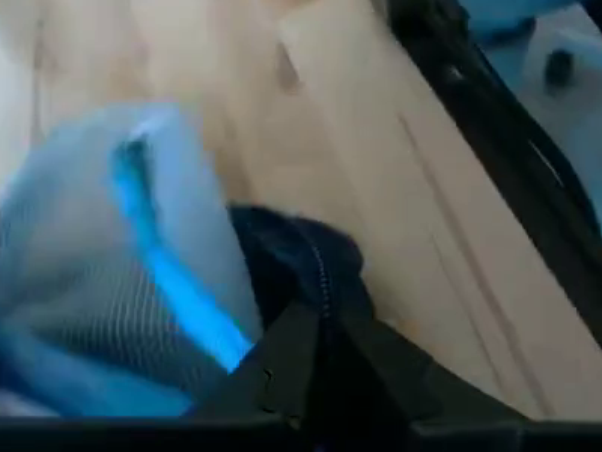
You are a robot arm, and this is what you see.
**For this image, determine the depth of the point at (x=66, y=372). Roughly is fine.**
0.16m

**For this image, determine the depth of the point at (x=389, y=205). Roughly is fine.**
0.22m

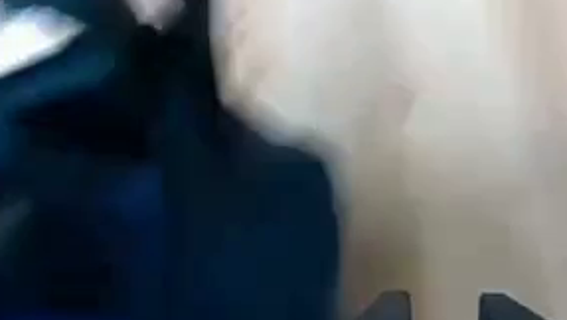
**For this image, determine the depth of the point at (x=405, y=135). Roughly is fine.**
0.29m

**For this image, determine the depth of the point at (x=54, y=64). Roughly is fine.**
0.20m

